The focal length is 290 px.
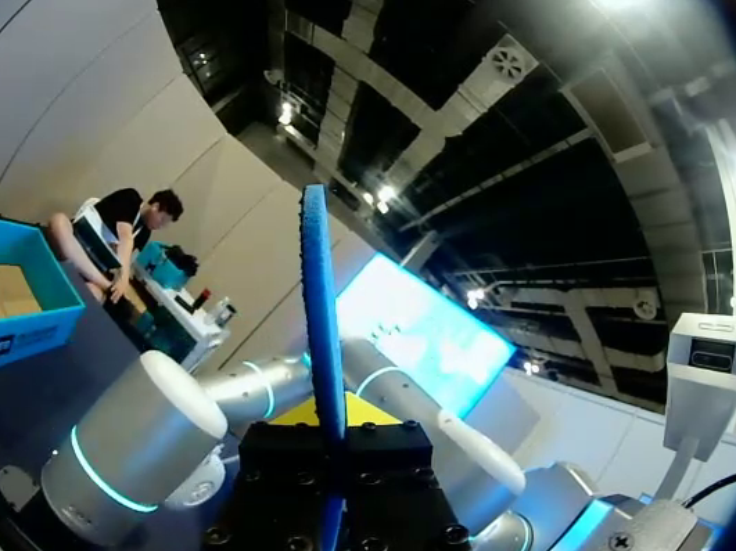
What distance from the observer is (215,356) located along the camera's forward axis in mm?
1929

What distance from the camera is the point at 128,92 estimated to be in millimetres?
1268

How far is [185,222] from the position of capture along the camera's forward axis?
211.3 centimetres

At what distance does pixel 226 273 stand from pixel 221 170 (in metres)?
0.96

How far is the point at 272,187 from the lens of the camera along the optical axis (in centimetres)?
227.6

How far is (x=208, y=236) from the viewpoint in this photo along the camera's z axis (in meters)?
2.12

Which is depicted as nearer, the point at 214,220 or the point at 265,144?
the point at 214,220

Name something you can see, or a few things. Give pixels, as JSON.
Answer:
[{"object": "insole", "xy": [318, 302]}]

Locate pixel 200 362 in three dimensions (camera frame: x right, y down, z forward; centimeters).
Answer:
(-107.5, 56.3, 161.4)

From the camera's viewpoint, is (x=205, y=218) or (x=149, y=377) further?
(x=205, y=218)

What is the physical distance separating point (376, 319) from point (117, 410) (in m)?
1.58

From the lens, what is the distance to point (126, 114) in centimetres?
139.0

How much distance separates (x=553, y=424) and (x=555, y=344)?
5.18 m

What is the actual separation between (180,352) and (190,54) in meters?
5.71

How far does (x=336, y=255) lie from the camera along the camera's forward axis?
2142 mm

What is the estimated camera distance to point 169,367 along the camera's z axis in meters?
0.17

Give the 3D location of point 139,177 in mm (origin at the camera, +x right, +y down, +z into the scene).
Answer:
(-1908, -854, 1823)

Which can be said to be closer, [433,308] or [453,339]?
[453,339]
